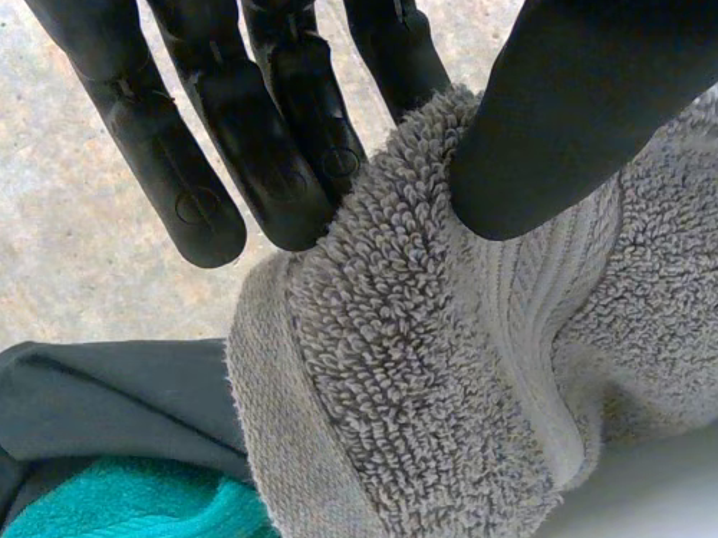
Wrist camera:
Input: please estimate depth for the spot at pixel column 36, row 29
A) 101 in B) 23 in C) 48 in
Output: B) 23 in
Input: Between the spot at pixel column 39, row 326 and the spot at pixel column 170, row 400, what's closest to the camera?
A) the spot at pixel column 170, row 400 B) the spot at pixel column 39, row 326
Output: A) the spot at pixel column 170, row 400
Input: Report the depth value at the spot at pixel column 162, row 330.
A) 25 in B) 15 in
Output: A) 25 in
